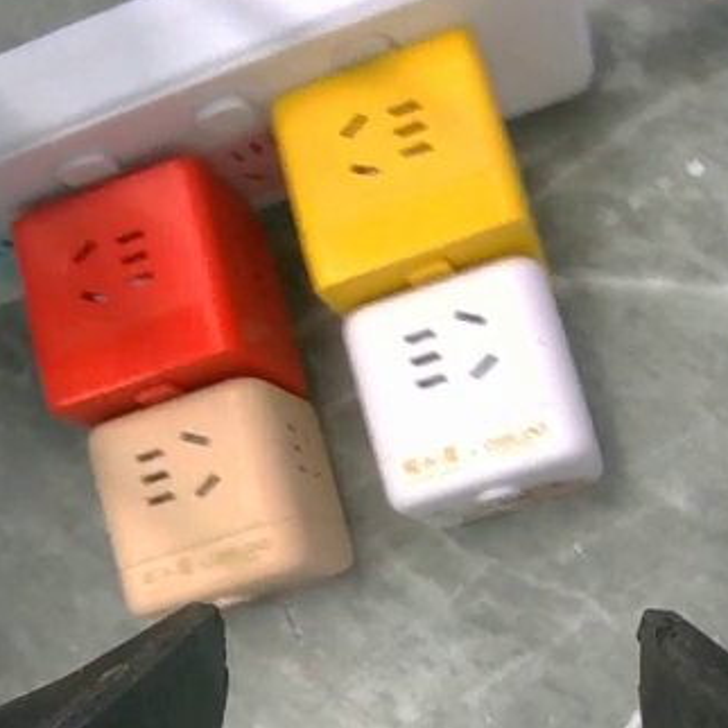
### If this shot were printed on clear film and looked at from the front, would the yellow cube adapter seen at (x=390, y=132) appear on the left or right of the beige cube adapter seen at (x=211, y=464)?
Right.

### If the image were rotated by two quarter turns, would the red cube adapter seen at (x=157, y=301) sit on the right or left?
Right.

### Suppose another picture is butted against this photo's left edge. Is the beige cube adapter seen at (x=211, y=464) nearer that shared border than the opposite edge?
Yes.

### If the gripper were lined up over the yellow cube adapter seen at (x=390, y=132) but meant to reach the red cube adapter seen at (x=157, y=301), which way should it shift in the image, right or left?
Left.

